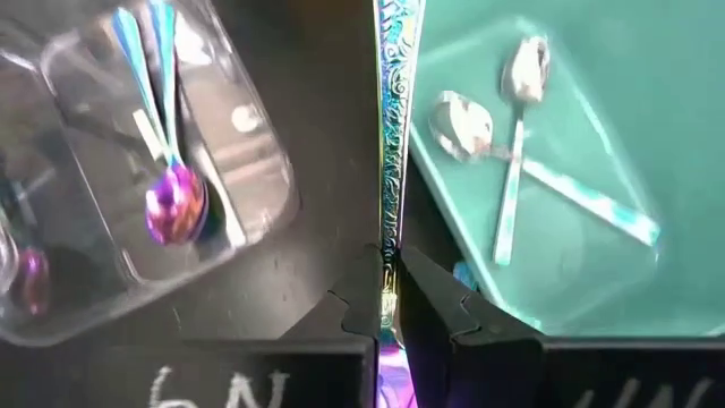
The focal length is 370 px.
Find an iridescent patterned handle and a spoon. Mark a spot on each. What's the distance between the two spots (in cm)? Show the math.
Iridescent patterned handle: at (623, 217), depth ≈ 28.1 cm
Spoon: at (459, 122), depth ≈ 27.6 cm
Gap across the image ≈ 14.7 cm
Depth gap = 28.1 − 27.6 = 0.5 cm
Total distance = √(gap across the image² + depth gap²) = √(14.7² + 0.5²) = 14.7 cm
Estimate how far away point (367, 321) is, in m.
0.063
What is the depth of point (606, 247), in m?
0.283
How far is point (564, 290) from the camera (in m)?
0.279
